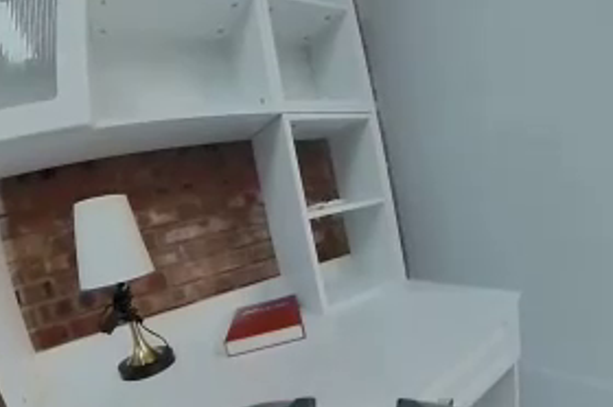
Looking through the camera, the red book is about 28.8 inches away.
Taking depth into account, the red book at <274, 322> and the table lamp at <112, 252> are 14.8 inches apart.
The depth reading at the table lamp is 22.4 inches.
